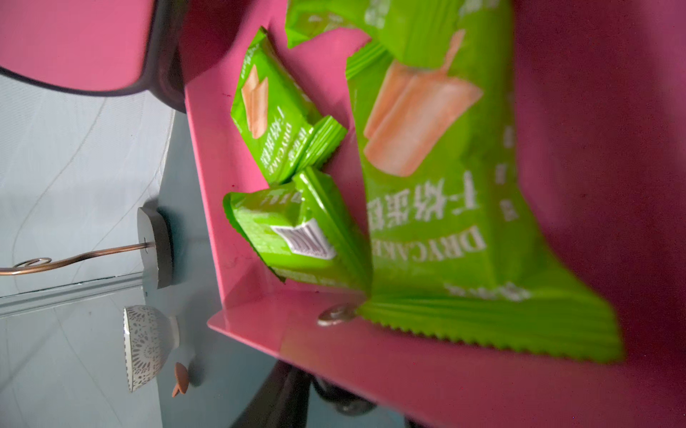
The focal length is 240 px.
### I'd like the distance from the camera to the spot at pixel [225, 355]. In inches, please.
around 9.5 inches

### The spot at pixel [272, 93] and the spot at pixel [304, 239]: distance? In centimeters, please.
around 6.6 centimeters

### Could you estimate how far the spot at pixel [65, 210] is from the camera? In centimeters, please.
around 42.4 centimeters

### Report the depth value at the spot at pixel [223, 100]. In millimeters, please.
around 154 millimeters

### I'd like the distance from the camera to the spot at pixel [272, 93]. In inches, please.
around 4.4 inches

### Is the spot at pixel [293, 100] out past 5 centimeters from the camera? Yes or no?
yes

